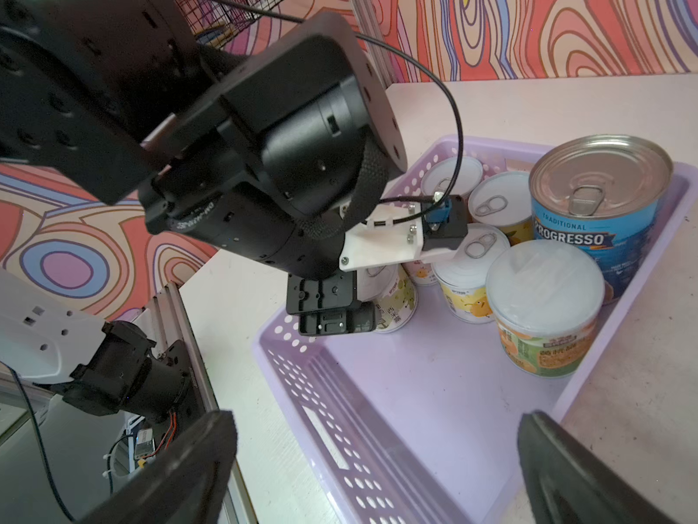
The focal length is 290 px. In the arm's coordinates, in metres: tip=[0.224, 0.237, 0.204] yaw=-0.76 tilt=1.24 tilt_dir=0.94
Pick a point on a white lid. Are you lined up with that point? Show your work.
White lid: at (545, 284)
Going straight down, the gripper lands at: (475, 503)
Gap right in the picture ≈ 0.087 m
Gap up in the picture ≈ 0.107 m
Picture right, in the arm's axes = (cos(yaw), sin(yaw)) = (cos(-0.76), sin(-0.76)) = (0.725, -0.689)
Picture up, in the arm's axes = (-sin(yaw), cos(yaw)) = (0.689, 0.725)
Move = gap right · picture right + gap up · picture up = 0.087 · (0.725, -0.689) + 0.107 · (0.689, 0.725) = (0.137, 0.018) m
Goal = tip + move = (0.224, 0.237) + (0.137, 0.018) = (0.361, 0.255) m
Length of the move = √(0.137² + 0.018²) = 0.138 m
Lined up (within 0.02 m)? 0.138 ≥ 0.02, so no
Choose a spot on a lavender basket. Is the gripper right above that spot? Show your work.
Lavender basket: at (402, 406)
Going straight down, the gripper lands at: (475, 503)
Gap right in the picture ≈ -0.055 m
Gap up in the picture ≈ 0.073 m
Picture right, in the arm's axes = (cos(yaw), sin(yaw)) = (cos(-0.76), sin(-0.76)) = (0.725, -0.689)
Picture up, in the arm's axes = (-sin(yaw), cos(yaw)) = (0.689, 0.725)
Move = gap right · picture right + gap up · picture up = -0.055 · (0.725, -0.689) + 0.073 · (0.689, 0.725) = (0.010, 0.091) m
Goal = tip + move = (0.224, 0.237) + (0.010, 0.091) = (0.234, 0.328) m
Length of the move = √(0.010² + 0.091²) = 0.092 m
Lined up (within 0.02 m)? 0.092 ≥ 0.02, so no
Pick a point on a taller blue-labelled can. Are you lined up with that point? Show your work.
Taller blue-labelled can: at (600, 179)
Going straight down, the gripper lands at: (475, 503)
Gap right in the picture ≈ 0.146 m
Gap up in the picture ≈ 0.167 m
Picture right, in the arm's axes = (cos(yaw), sin(yaw)) = (cos(-0.76), sin(-0.76)) = (0.725, -0.689)
Picture up, in the arm's axes = (-sin(yaw), cos(yaw)) = (0.689, 0.725)
Move = gap right · picture right + gap up · picture up = 0.146 · (0.725, -0.689) + 0.167 · (0.689, 0.725) = (0.221, 0.020) m
Goal = tip + move = (0.224, 0.237) + (0.221, 0.020) = (0.445, 0.257) m
Length of the move = √(0.221² + 0.020²) = 0.222 m
Lined up (within 0.02 m)? 0.222 ≥ 0.02, so no
